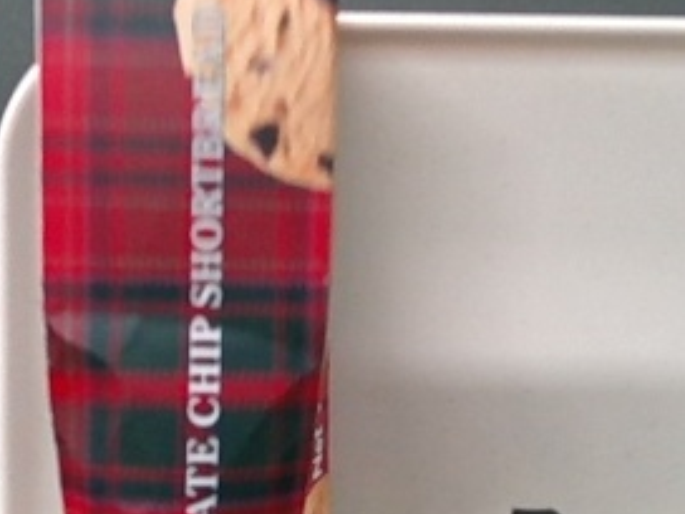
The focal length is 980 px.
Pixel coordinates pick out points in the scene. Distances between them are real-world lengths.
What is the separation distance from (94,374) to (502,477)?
106 mm

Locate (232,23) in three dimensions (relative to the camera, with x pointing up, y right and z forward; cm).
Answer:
(3.4, -1.6, 14.0)

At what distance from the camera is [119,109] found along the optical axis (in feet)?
0.461

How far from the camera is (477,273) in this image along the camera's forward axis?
215 mm

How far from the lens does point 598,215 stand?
0.712ft

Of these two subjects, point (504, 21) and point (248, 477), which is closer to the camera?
point (248, 477)

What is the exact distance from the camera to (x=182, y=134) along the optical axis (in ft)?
0.465

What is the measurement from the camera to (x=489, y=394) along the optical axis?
0.714ft

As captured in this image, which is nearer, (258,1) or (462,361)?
(258,1)

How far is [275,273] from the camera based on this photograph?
0.486 feet

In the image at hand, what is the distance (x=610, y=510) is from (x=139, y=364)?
12.3 cm

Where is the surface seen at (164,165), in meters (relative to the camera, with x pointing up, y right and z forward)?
(0.014, -0.026, 0.142)

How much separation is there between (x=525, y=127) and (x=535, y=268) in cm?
3.1

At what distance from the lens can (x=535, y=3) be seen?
0.214 meters

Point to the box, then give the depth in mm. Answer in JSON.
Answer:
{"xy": [192, 369], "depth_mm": 148}

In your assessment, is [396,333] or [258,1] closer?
[258,1]

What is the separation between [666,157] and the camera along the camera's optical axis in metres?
0.217

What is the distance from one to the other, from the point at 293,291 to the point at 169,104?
0.034m
